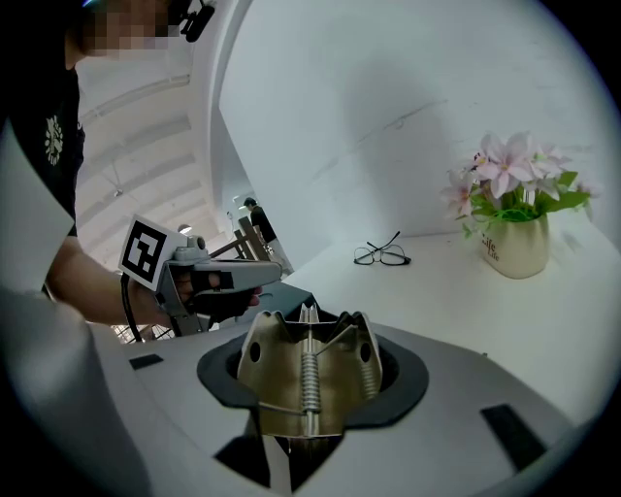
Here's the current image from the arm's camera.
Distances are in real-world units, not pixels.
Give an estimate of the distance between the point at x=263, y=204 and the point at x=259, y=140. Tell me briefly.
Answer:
Around 0.441 m, point to point.
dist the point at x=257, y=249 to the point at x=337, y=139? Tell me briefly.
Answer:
Straight line: 2.005 m.
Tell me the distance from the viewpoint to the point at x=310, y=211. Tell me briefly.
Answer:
Approximately 0.647 m.
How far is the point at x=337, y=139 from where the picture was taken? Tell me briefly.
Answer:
Roughly 0.379 m from the viewpoint.
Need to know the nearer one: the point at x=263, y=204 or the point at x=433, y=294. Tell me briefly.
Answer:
The point at x=433, y=294.
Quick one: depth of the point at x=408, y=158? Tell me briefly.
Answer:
It's about 0.273 m away.
